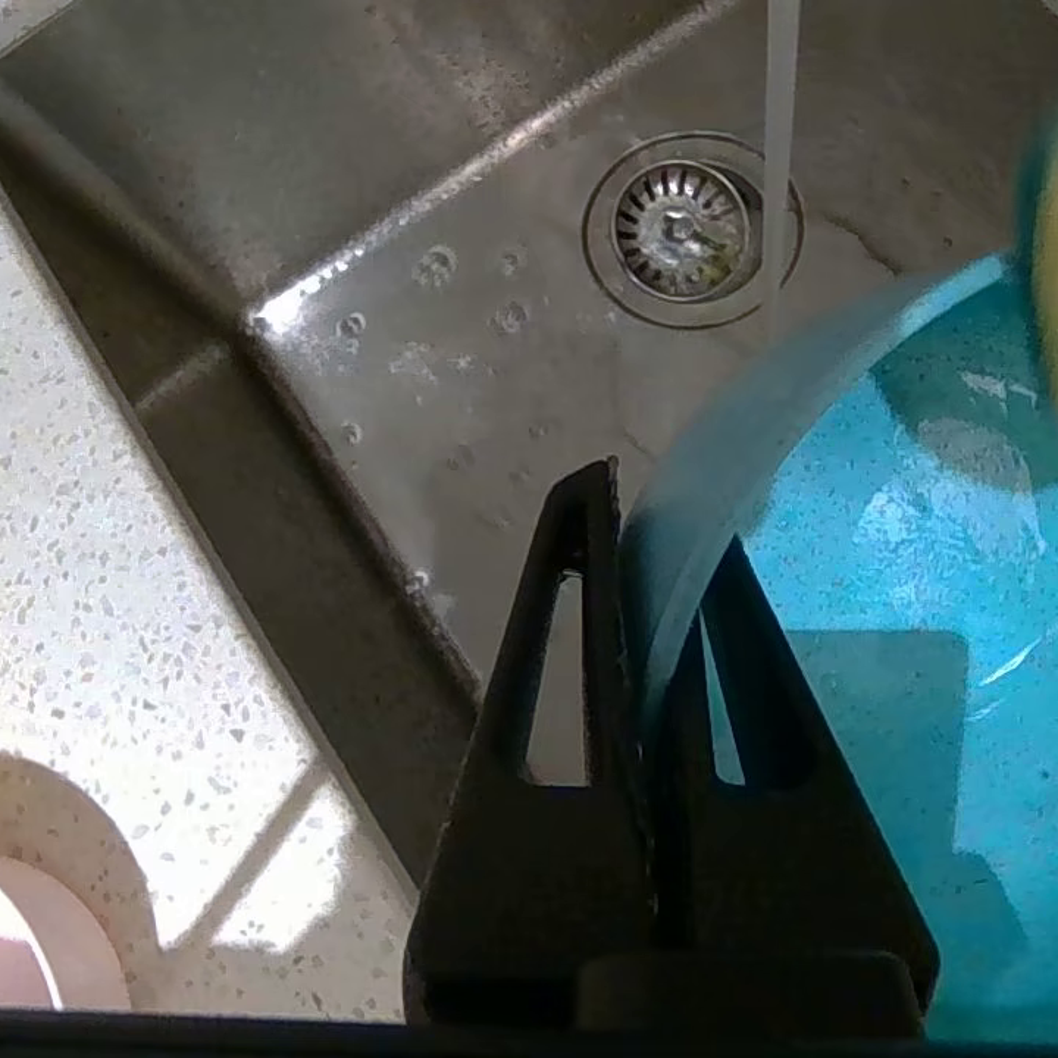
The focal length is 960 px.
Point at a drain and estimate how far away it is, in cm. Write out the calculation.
Position in the image: (676, 203)
Edge pixels: (584, 232), (761, 229)
Span in the image = sqrt((761 - 584)**2 + (232 - 229)**2) = 177 px
True span ~ 8.9 cm
Depth = focal length * true span / span in the image = 960 * 8.9 / 177 = 48.3 cm
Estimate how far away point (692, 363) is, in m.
0.470
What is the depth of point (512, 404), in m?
0.471
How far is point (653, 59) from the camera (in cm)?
50.1
